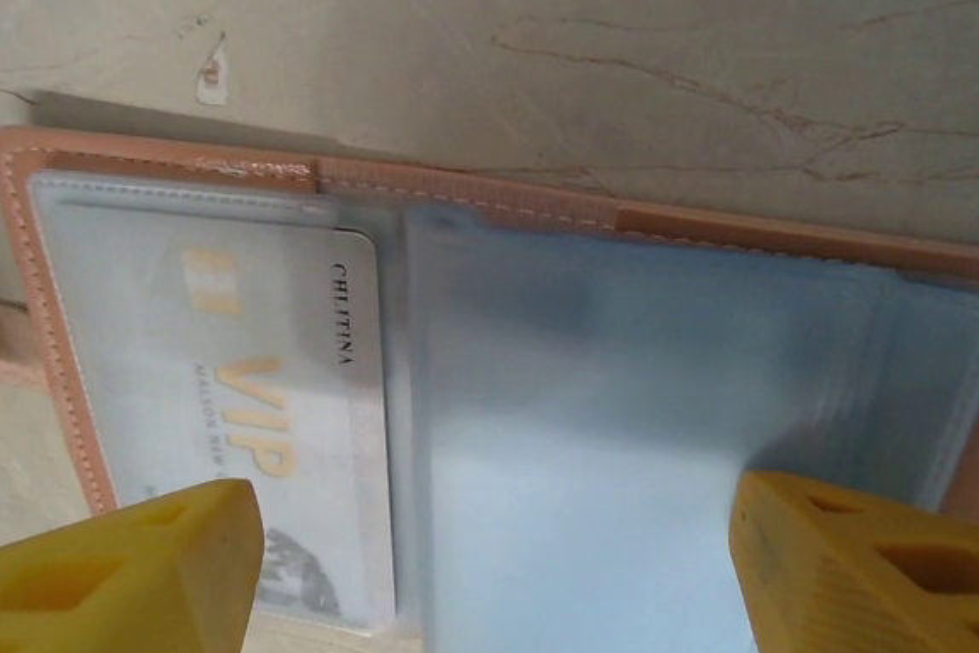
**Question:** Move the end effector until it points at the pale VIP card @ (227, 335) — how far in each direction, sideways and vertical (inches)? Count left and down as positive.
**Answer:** 1.8, -0.4

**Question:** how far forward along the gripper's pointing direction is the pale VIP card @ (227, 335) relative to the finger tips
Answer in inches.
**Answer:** 1.1

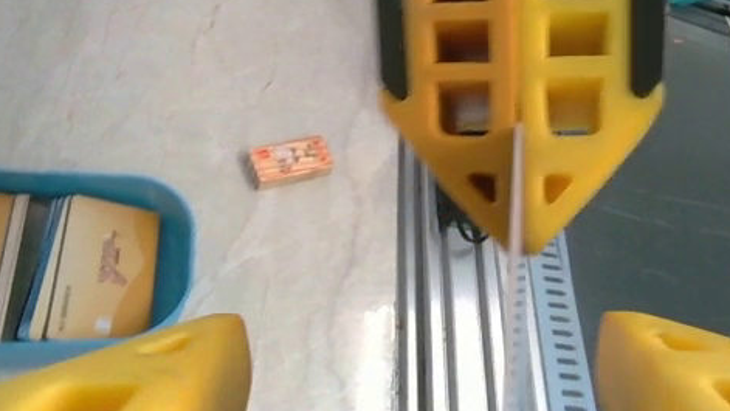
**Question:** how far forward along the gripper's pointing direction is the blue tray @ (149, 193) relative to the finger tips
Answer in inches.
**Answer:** 9.8

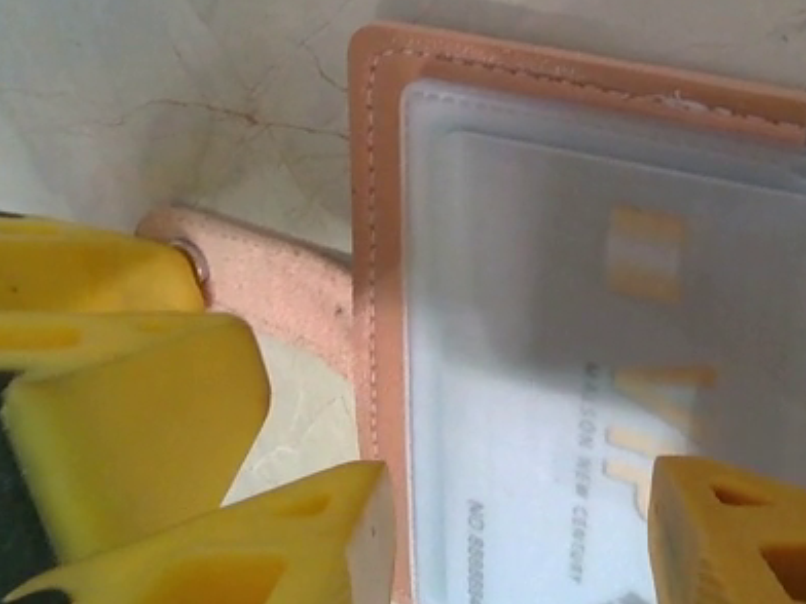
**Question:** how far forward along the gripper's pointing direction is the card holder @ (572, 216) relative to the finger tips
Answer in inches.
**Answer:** 0.8

